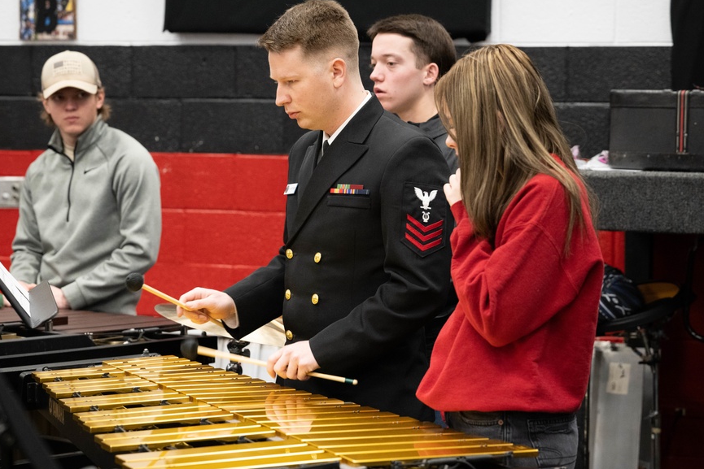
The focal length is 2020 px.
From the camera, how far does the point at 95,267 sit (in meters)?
7.42

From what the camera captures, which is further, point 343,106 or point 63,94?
point 63,94

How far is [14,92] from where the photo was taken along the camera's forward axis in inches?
383

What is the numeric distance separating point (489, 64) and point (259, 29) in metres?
4.82

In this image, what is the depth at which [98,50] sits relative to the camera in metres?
9.46

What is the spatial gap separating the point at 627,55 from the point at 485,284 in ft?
15.3

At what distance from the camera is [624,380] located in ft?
25.2

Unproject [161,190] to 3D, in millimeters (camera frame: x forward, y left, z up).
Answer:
(9469, 893, 206)

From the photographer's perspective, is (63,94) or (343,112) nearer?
(343,112)

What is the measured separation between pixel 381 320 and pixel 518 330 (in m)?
0.60

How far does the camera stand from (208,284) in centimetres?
943

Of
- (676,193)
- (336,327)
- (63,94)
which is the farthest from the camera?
(63,94)

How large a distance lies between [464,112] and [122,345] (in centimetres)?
176

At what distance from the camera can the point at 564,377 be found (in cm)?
408

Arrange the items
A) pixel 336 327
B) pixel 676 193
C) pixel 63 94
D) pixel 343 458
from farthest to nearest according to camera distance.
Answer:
pixel 63 94
pixel 676 193
pixel 336 327
pixel 343 458

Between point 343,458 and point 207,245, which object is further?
point 207,245

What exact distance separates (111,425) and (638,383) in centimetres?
406

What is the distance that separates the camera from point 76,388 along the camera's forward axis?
4.57m

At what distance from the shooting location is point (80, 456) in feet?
18.5

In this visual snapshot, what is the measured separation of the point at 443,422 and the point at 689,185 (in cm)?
181

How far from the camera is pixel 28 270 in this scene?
303 inches

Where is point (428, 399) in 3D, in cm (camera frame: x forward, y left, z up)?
(416, -16, -34)

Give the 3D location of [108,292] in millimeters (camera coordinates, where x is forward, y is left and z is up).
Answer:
(7290, 879, -209)
